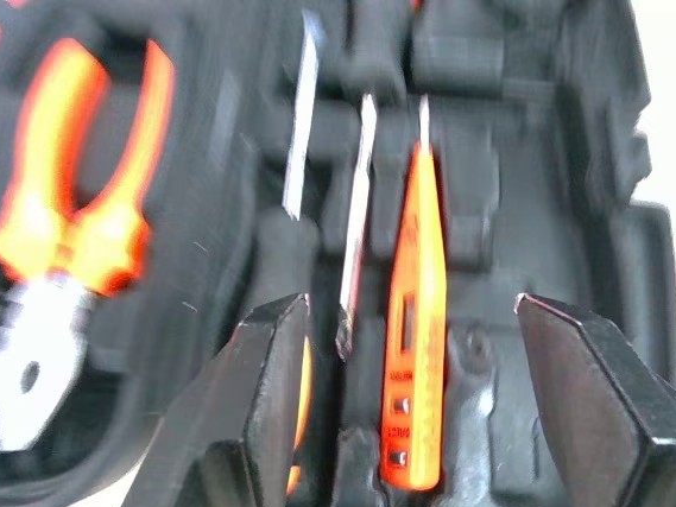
How far does the camera sit from the thin orange pen-like tester in cm? Number only.

13.2

What's the grasp width for the thin orange pen-like tester in cm? Number only.

1.8

